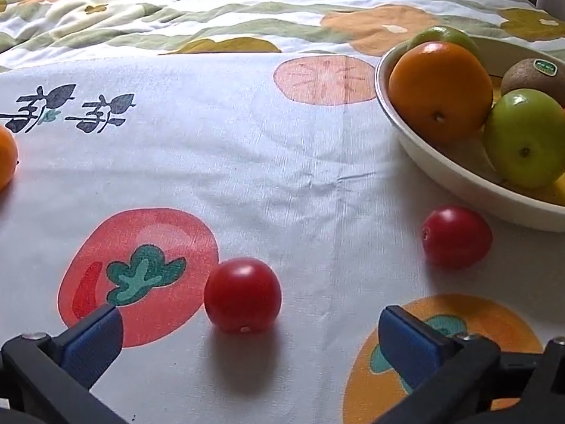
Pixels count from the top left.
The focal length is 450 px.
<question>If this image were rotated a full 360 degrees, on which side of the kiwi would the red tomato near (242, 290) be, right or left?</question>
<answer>left</answer>
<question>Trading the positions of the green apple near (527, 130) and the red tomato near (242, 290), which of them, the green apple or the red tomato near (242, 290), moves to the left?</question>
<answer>the green apple</answer>
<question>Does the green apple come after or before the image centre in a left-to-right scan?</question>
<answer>after</answer>
